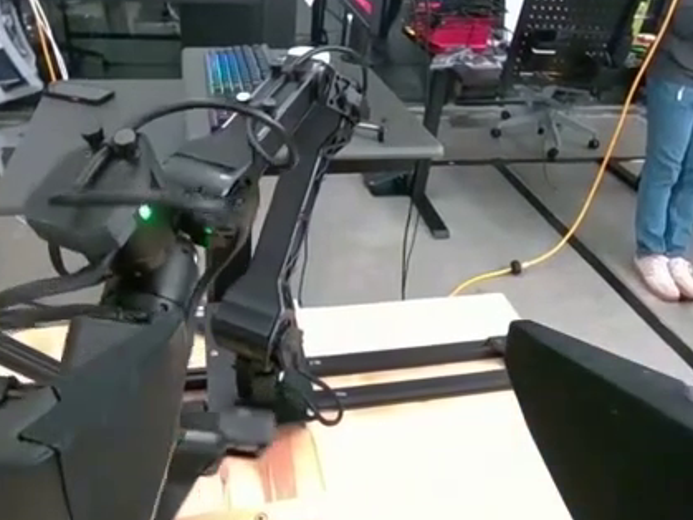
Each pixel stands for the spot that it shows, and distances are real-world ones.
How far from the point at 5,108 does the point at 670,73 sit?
9.863ft

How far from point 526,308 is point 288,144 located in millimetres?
1940

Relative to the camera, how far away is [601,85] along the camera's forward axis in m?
2.229

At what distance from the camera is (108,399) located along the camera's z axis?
0.226 feet

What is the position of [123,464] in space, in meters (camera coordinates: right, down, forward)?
(-0.032, 0.029, 0.074)

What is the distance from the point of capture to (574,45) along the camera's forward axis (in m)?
2.119

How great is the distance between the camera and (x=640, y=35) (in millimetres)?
2159

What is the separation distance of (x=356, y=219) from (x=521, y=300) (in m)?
0.840

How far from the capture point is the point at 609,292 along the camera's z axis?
234.8 centimetres

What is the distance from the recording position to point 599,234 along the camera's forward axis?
2739 mm

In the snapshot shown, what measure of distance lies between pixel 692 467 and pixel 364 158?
0.901m

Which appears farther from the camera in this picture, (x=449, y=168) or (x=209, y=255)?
(x=449, y=168)

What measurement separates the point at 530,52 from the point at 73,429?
229.6cm

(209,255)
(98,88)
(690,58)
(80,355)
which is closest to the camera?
(80,355)

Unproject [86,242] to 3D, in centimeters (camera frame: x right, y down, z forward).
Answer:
(-14.1, -0.9, 28.0)

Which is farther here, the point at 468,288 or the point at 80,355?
the point at 468,288

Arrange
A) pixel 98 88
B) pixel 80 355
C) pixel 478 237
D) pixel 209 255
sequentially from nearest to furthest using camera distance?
pixel 80 355 → pixel 209 255 → pixel 98 88 → pixel 478 237

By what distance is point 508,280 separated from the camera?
7.690ft

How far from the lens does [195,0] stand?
2810 millimetres

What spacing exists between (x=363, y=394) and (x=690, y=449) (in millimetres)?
628

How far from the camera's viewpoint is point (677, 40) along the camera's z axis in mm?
2111

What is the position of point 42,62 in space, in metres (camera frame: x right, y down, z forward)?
(-1.467, -0.952, 2.442)

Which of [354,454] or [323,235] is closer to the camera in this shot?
[354,454]
